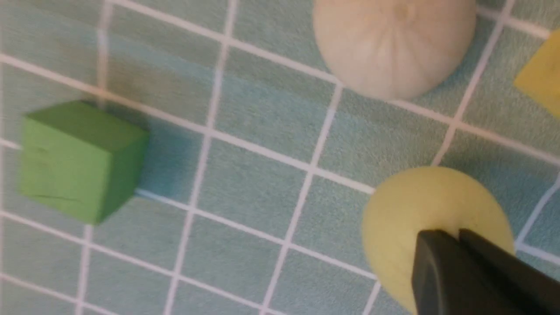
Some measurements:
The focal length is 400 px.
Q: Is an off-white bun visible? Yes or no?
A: yes
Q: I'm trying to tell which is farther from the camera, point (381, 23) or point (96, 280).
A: point (96, 280)
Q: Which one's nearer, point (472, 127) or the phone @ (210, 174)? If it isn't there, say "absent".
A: absent
